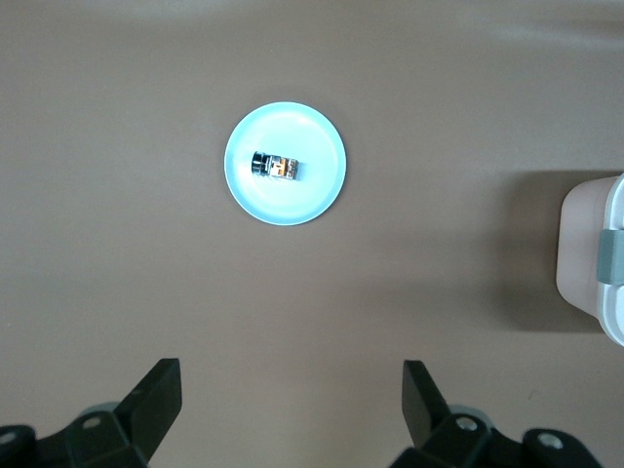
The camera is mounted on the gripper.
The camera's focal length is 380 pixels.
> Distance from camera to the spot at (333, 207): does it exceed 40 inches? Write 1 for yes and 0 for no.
0
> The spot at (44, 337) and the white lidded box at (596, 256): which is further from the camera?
I'd go with the spot at (44, 337).
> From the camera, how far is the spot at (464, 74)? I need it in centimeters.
The depth is 56.9 centimeters.
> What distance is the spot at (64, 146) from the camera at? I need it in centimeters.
About 59.8 centimeters from the camera.
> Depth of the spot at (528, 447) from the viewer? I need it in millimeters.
Depth: 96 millimeters.
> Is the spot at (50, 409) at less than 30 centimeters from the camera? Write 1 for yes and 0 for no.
0
